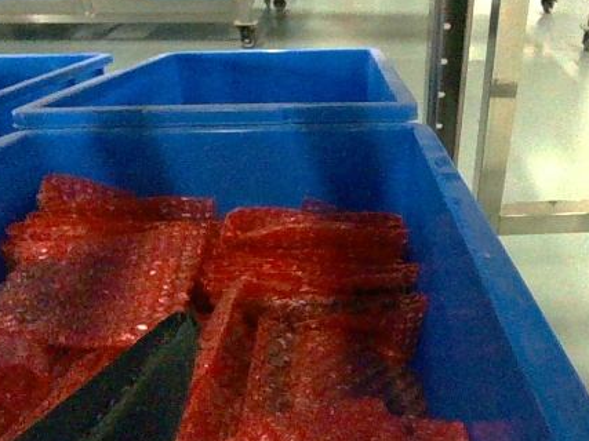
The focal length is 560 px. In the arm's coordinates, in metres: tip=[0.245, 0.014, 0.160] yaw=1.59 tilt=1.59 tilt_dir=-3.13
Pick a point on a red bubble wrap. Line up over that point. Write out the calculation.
Red bubble wrap: at (290, 316)
Spot straight below the gripper: below the image
Gap right in the image ≈ -0.063 m
Gap up in the image ≈ 0.206 m
Image right, in the arm's axes = (cos(yaw), sin(yaw)) = (cos(1.59), sin(1.59)) = (-0.019, 1.000)
Image up, in the arm's axes = (-sin(yaw), cos(yaw)) = (-1.000, -0.019)
Move = gap right · image right + gap up · image up = -0.063 · (-0.019, 1.000) + 0.206 · (-1.000, -0.019) = (-0.205, -0.067) m
New position = tip + move = (0.245, 0.014) + (-0.205, -0.067) = (0.040, -0.053) m
Length of the move = √((-0.205)² + (-0.067)²) = 0.216 m
Already lined up (within 0.02 m)? 0.216 ≥ 0.02, so no
